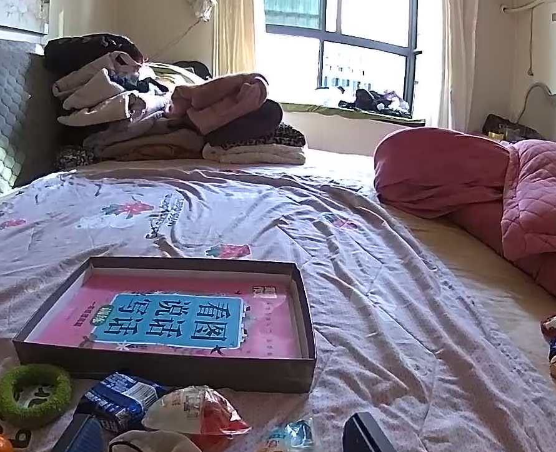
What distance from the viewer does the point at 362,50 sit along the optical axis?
344.4cm

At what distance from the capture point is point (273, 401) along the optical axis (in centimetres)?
31.0

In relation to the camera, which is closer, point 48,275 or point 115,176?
point 48,275

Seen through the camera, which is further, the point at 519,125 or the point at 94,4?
the point at 519,125

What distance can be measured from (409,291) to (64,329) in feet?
1.55

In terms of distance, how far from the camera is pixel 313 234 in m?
0.73

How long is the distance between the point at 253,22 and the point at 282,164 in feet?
5.55

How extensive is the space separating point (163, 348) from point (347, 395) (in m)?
0.19

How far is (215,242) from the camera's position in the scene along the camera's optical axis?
66.4 cm

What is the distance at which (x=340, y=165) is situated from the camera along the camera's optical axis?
58.00 inches

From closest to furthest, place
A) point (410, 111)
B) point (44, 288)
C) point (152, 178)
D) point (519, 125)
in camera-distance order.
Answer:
point (44, 288) → point (152, 178) → point (519, 125) → point (410, 111)

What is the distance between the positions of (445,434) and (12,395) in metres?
0.39

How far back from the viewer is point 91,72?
1.36 meters

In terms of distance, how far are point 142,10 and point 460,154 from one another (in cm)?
264.8

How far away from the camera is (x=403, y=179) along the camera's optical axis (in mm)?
981

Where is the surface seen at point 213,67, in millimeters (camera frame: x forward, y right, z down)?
(2705, -438, -1219)

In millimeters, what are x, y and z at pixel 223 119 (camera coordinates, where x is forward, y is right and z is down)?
(1360, -186, -396)

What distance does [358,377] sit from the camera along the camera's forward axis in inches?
13.82

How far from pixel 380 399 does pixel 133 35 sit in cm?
304.2

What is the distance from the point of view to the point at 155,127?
4.705 feet

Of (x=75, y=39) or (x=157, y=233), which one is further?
(x=75, y=39)

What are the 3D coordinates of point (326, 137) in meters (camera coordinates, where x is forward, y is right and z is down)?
(3.038, 0.396, -0.719)

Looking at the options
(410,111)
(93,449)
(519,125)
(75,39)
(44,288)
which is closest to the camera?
(93,449)
